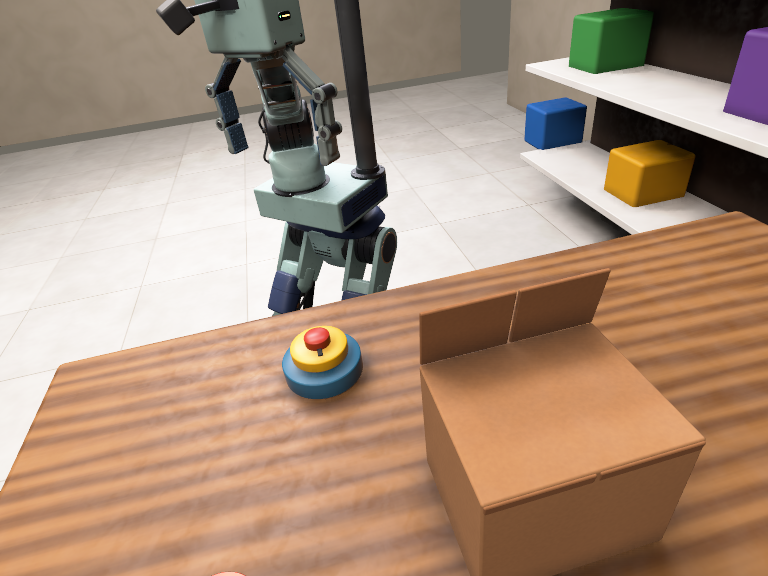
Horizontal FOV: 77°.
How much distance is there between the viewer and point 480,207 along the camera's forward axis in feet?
10.25

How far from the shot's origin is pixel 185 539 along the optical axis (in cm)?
59.8

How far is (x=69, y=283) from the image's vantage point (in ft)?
9.38

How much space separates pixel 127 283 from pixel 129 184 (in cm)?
176.7

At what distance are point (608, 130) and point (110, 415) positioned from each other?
2.85m

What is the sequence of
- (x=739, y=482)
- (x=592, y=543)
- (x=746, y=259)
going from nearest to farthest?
1. (x=592, y=543)
2. (x=739, y=482)
3. (x=746, y=259)

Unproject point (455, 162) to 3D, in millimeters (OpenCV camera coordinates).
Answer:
(566, -994, 3807)

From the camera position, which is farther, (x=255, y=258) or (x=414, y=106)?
(x=414, y=106)

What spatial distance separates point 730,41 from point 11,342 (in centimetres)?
354.3

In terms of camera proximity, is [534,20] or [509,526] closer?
[509,526]

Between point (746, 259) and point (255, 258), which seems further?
point (255, 258)

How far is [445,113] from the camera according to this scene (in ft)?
16.18

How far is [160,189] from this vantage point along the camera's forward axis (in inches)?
156.68

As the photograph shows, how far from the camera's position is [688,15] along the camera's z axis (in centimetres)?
208.6

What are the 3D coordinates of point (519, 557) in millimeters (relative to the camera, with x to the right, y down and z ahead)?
(134, 267, 477)

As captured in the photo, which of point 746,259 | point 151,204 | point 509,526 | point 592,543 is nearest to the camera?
point 509,526

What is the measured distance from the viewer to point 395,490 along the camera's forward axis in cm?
62.4

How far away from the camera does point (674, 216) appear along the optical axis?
2.13 meters

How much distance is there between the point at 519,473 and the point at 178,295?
253.2cm

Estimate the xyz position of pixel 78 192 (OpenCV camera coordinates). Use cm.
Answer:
(-261.9, -81.9, 412.0)

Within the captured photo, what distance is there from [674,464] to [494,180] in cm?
318.6

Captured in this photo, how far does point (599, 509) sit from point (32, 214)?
456.7 centimetres

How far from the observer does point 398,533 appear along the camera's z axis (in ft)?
1.89
